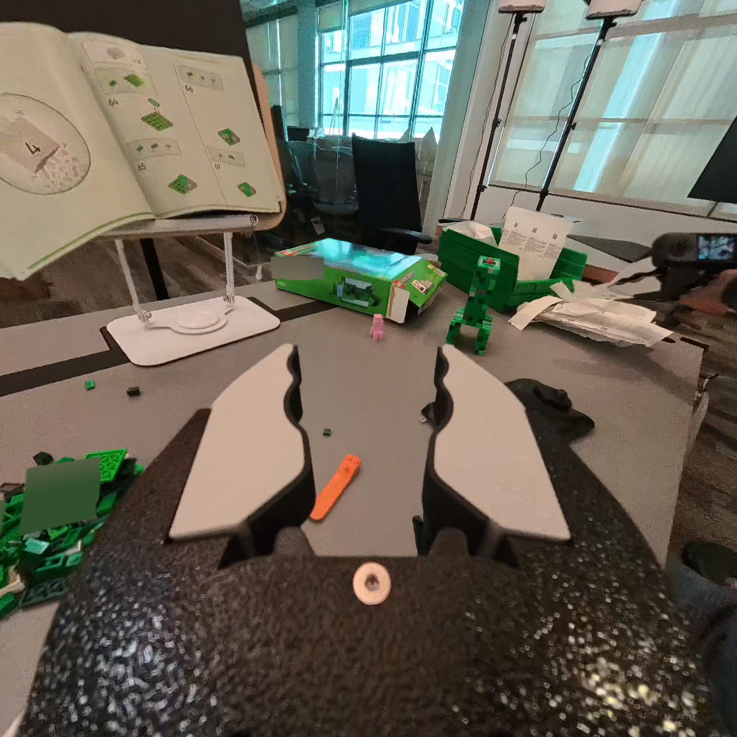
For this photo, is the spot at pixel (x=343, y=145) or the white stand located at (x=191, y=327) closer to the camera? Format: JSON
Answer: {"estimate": "white stand located at (x=191, y=327)"}
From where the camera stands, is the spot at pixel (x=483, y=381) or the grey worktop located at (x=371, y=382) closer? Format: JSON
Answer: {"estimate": "spot at pixel (x=483, y=381)"}
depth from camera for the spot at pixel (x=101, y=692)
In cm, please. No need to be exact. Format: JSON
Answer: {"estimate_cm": 4}
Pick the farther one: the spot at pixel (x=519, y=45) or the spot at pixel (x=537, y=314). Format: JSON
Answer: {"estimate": "spot at pixel (x=519, y=45)"}
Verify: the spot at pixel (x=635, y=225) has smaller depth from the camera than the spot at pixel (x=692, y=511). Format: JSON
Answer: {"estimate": false}
